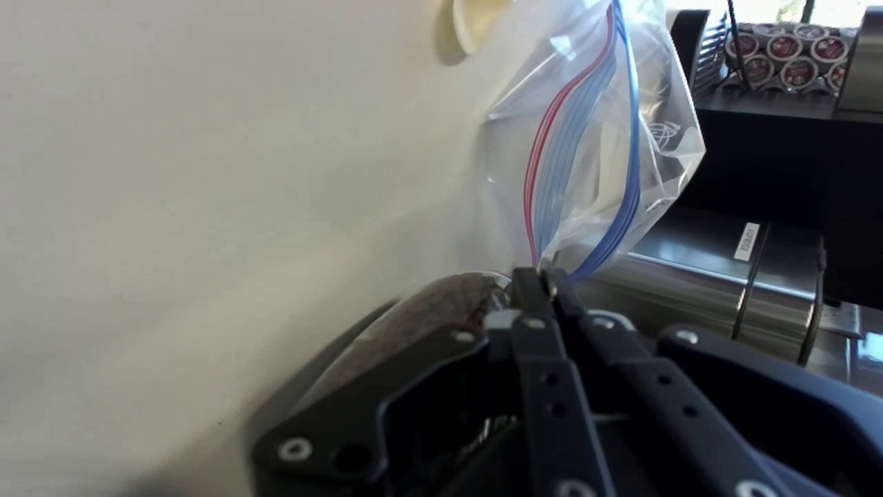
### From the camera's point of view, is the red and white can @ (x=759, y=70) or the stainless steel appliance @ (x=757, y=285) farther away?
the red and white can

